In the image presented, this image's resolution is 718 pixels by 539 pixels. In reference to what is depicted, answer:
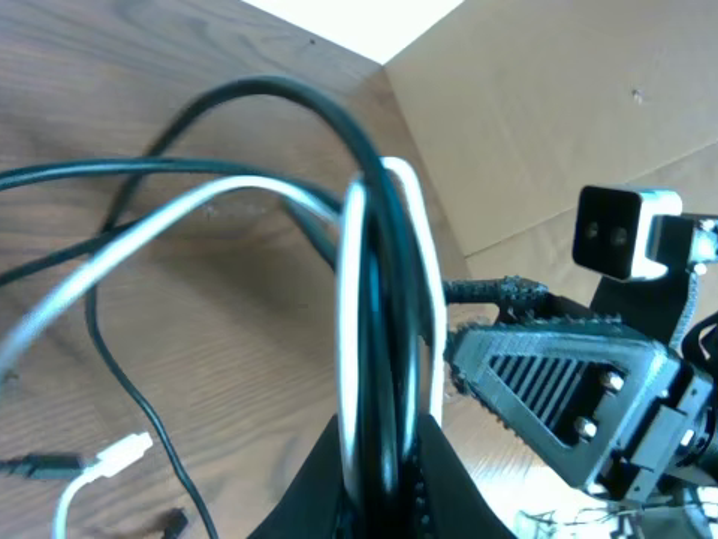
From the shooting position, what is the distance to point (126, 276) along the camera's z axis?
1.252 ft

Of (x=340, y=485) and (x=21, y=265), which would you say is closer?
(x=340, y=485)

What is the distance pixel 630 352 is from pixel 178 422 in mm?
316

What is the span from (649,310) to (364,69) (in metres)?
0.769

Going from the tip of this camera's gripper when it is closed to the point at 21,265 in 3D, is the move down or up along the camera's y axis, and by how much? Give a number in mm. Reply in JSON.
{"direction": "up", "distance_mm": 36}

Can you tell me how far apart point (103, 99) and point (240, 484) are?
0.342 meters

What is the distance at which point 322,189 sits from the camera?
63.2cm

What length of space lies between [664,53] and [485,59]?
276 millimetres

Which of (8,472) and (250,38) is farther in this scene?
(250,38)

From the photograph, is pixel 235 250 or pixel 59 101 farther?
pixel 235 250

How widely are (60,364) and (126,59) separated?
0.293m

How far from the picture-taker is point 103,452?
0.322m

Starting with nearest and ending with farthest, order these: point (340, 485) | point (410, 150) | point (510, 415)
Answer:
point (340, 485) < point (510, 415) < point (410, 150)

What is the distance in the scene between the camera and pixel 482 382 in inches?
6.84

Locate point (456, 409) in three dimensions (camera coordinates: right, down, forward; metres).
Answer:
(0.139, 0.198, 0.681)

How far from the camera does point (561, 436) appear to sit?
184mm

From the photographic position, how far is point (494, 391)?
175 millimetres

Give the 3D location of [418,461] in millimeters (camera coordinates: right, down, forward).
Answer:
(9, 31, 77)

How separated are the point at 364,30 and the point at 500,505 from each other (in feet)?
2.540

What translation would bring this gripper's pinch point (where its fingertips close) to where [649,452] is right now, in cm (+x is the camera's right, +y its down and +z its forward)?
(11.0, 3.8, 8.8)

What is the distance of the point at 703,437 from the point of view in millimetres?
222

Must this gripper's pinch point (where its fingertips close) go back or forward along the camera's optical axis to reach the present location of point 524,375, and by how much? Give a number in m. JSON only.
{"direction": "forward", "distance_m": 0.084}

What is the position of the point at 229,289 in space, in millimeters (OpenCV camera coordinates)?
(-118, 18, 453)

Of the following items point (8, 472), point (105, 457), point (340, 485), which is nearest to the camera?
point (340, 485)

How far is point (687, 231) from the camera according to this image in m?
0.192

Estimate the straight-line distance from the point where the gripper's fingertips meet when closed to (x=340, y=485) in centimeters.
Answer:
2.7

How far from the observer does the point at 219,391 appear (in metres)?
0.405
